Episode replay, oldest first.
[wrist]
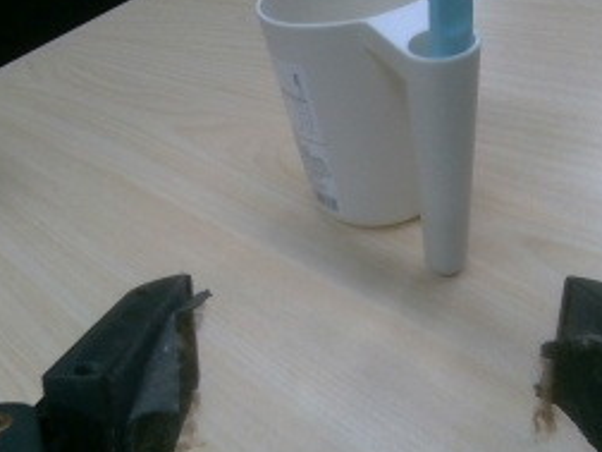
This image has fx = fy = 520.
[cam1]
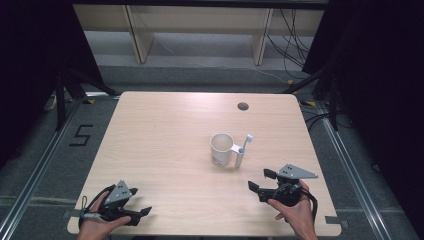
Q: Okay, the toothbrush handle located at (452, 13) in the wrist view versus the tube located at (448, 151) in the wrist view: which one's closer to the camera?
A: The toothbrush handle.
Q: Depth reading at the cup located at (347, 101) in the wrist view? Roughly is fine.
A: Roughly 19 cm.
